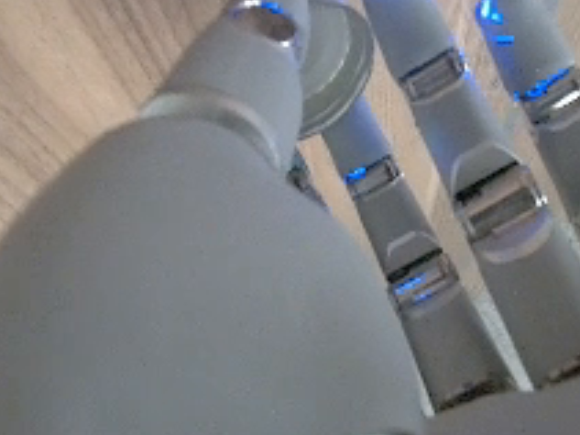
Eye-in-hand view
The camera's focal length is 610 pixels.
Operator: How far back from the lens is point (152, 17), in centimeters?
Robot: 21.0 centimeters or so.
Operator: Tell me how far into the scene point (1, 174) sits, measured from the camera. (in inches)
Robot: Roughly 8.8 inches from the viewpoint.
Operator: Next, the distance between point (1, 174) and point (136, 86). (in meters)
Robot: Estimated: 0.053 meters.
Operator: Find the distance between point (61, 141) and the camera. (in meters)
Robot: Close to 0.228 meters.
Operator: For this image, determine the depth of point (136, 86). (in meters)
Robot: The camera is 0.228 meters from point (136, 86).
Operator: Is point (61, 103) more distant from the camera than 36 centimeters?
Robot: no
